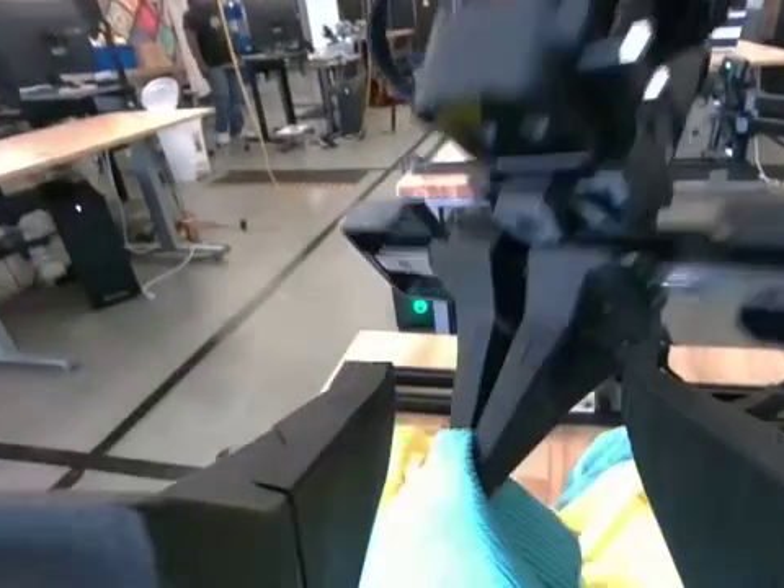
Q1. Are the gripper fingertips closer than 0.07 metres to the teal microfiber towel at (440, 508)?
A1. Yes.

